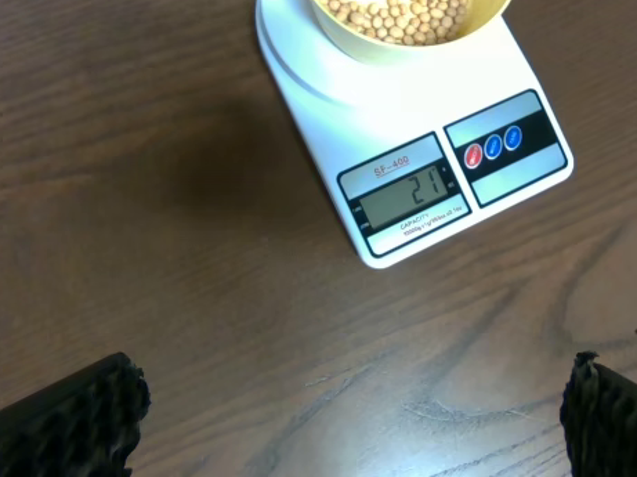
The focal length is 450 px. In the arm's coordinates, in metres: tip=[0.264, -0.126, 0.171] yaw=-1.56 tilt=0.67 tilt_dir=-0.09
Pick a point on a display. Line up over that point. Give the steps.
Display: at (409, 194)
Spot straight below the gripper: (333, 344)
Gap right in the image ≈ 0.043 m
Gap up in the image ≈ 0.090 m
Image right, in the arm's axes = (cos(yaw), sin(yaw)) = (cos(-1.56), sin(-1.56)) = (0.011, -1.000)
Image up, in the arm's axes = (-sin(yaw), cos(yaw)) = (1.000, 0.011)
Move = gap right * image right + gap up * image up = 0.043 * (0.011, -1.000) + 0.090 * (1.000, 0.011) = (0.090, -0.042) m
Target = tip + move = (0.264, -0.126) + (0.090, -0.042) = (0.354, -0.168) m
Distance to move = sqrt(0.090^2 + (-0.042)^2) = 0.099 m
Lined up before moving (within 0.02 m)? 0.099 >= 0.02, so no
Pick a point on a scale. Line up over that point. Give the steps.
Scale: at (431, 132)
Spot straight below the gripper: (333, 344)
Gap right in the image ≈ 0.056 m
Gap up in the image ≈ 0.128 m
Image right, in the arm's axes = (cos(yaw), sin(yaw)) = (cos(-1.56), sin(-1.56)) = (0.011, -1.000)
Image up, in the arm's axes = (-sin(yaw), cos(yaw)) = (1.000, 0.011)
Move = gap right * image right + gap up * image up = 0.056 * (0.011, -1.000) + 0.128 * (1.000, 0.011) = (0.129, -0.055) m
Target = tip + move = (0.264, -0.126) + (0.129, -0.055) = (0.393, -0.181) m
Distance to move = sqrt(0.129^2 + (-0.055)^2) = 0.140 m
Lined up before moving (within 0.02 m)? 0.140 >= 0.02, so no
